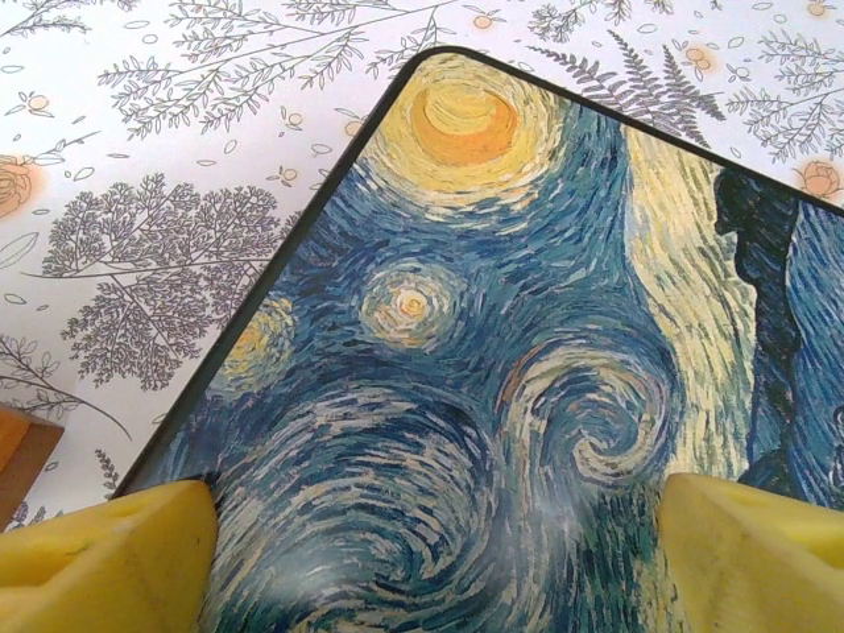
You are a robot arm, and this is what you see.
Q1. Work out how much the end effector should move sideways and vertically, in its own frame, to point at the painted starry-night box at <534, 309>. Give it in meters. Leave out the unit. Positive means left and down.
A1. (-0.021, -0.025)

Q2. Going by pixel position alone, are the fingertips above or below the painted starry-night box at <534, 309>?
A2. below

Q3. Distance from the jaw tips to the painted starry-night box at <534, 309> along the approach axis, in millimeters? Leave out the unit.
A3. 31

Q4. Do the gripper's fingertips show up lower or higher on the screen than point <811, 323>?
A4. lower

